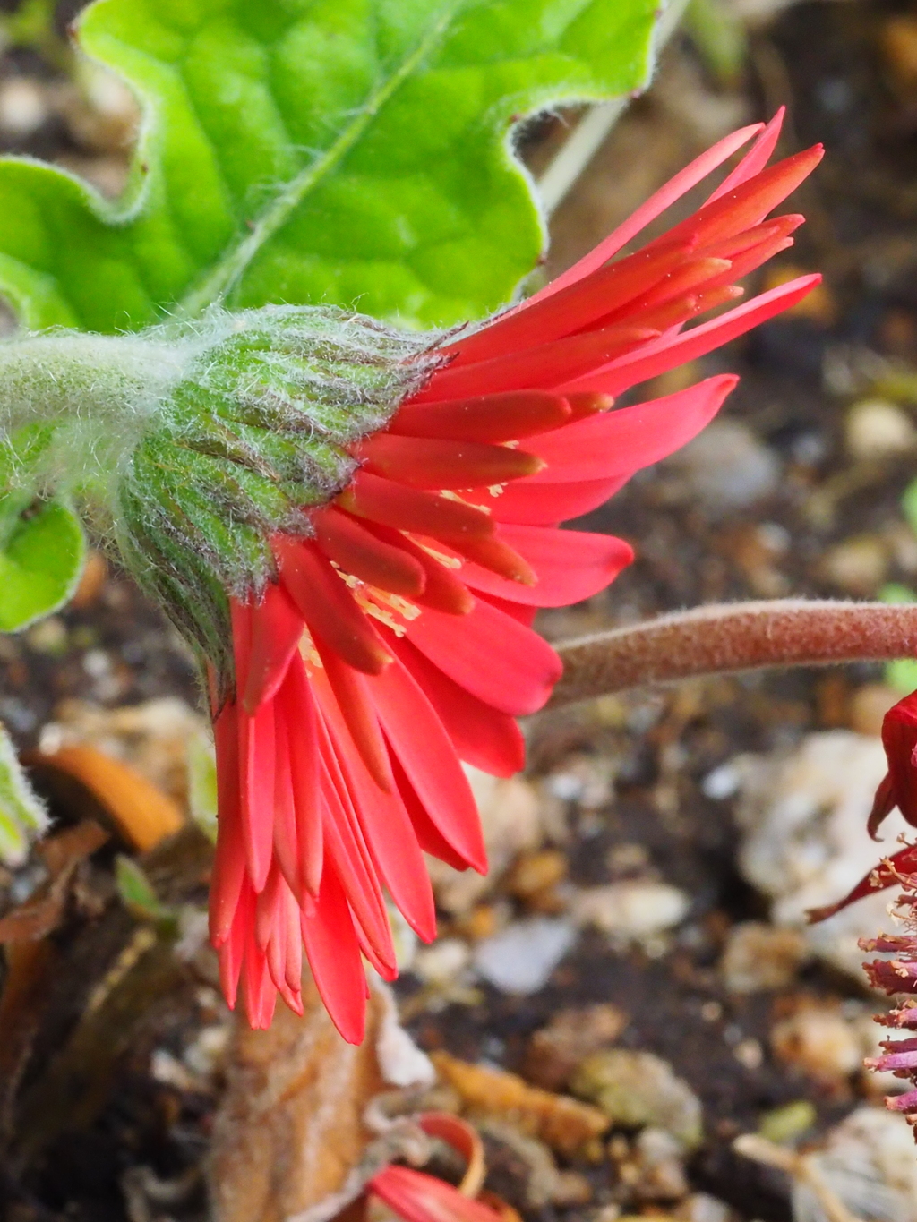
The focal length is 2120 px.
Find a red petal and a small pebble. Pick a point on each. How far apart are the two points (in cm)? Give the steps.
Red petal: pixel (389, 839), depth: about 16.0 cm
Small pebble: pixel (641, 1094), depth: about 23.6 cm
Offset across the image: about 4.5 cm
Depth offset = 23.6 - 16.0 = 7.6 cm
Straight-line distance = sqrt(offset across the image^2 + depth offset^2) = sqrt(4.5^2 + 7.6^2) = 8.8 cm
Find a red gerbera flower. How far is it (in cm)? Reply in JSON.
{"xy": [460, 592], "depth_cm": 14.6}
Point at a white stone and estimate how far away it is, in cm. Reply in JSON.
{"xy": [629, 908], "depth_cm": 26.4}
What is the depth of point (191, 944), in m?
0.200
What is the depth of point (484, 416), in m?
0.146
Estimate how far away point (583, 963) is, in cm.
25.7
